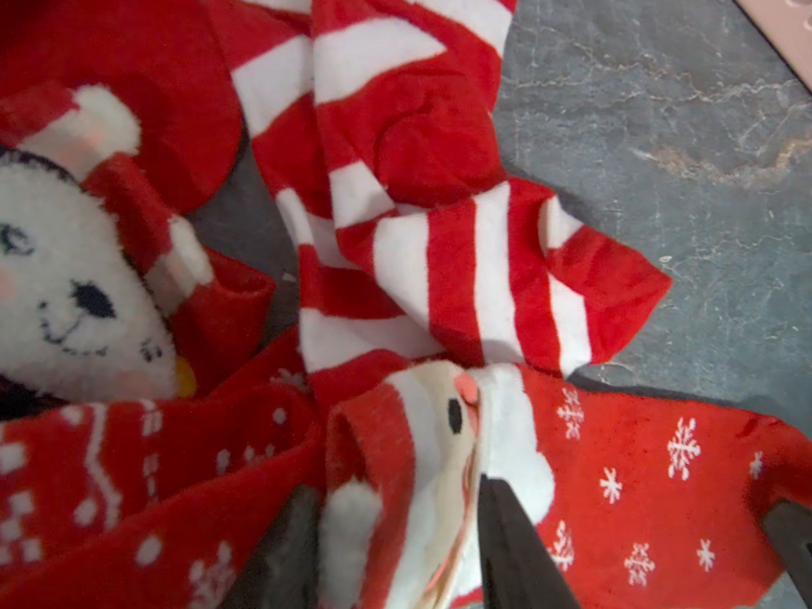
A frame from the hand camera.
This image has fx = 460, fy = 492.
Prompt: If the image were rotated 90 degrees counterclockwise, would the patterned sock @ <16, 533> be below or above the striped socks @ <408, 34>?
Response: below

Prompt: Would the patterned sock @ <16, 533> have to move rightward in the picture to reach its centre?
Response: yes

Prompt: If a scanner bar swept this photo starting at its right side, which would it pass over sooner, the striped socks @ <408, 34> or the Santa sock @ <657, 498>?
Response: the Santa sock

